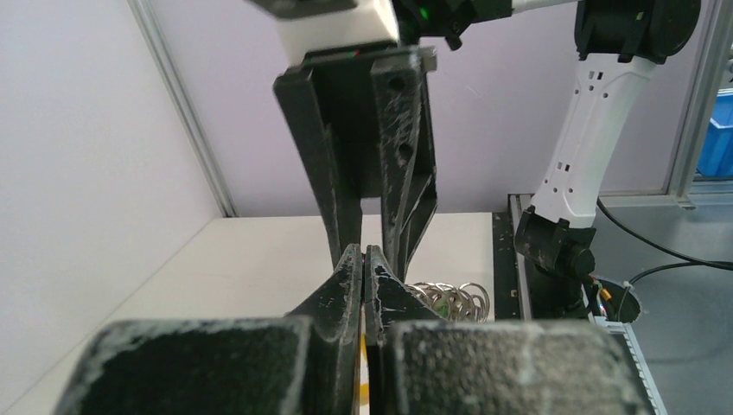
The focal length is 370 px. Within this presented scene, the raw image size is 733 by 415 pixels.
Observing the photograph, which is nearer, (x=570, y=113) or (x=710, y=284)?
(x=570, y=113)

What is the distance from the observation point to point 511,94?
0.705m

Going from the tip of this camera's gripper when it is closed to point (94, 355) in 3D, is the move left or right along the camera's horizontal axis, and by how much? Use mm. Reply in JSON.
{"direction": "left", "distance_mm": 22}

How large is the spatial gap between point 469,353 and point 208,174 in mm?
1022

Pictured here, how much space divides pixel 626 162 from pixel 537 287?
14.87 inches

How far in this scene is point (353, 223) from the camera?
21.6 cm

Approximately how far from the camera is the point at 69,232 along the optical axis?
2.111ft

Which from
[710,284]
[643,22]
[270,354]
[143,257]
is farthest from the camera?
[143,257]

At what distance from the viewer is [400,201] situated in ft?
0.612

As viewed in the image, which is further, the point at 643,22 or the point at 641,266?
the point at 641,266

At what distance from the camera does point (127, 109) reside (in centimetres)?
75.0

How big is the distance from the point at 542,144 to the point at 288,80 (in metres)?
0.682

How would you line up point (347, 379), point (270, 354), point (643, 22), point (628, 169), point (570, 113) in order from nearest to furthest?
point (270, 354)
point (347, 379)
point (643, 22)
point (570, 113)
point (628, 169)

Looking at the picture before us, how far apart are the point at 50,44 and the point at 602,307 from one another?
957mm

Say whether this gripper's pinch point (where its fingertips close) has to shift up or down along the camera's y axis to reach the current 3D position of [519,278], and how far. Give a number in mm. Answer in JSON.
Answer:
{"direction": "down", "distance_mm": 91}

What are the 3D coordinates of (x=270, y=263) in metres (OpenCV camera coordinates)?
(-0.201, 0.108, 0.761)

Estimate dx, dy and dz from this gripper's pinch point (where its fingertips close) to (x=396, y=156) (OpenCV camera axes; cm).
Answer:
(1.5, -4.4, 3.4)

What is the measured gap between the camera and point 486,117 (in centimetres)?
73.7

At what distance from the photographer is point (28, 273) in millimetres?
584

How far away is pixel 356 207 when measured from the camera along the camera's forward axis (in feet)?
0.740

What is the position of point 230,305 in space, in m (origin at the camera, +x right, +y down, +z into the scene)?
(-0.250, 0.171, 0.669)

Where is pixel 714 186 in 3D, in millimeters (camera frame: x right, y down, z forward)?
(654, -46, 700)

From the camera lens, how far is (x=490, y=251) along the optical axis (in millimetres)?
669

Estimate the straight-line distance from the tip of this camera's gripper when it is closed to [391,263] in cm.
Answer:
3.9

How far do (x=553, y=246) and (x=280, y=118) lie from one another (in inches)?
25.12

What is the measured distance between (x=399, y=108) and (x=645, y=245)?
0.620 metres
